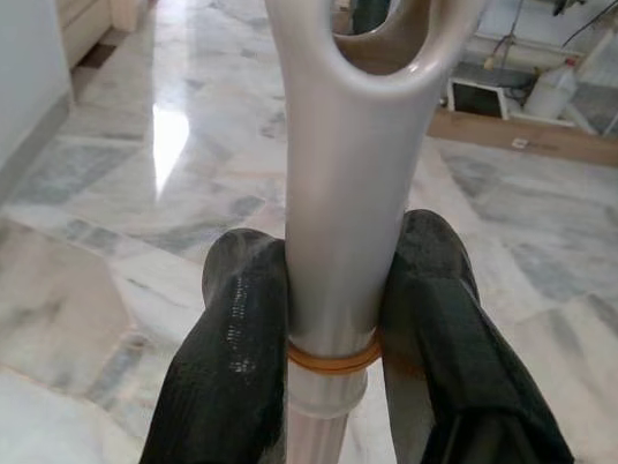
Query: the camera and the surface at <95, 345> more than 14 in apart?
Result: Yes.
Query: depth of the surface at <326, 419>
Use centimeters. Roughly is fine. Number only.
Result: 11
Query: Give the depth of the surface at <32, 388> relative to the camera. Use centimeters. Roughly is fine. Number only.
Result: 81
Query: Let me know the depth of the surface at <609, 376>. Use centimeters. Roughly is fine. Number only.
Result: 105
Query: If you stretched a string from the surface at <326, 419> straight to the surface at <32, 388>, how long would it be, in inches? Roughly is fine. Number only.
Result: 35
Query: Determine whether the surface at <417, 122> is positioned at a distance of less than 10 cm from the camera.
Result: Yes.
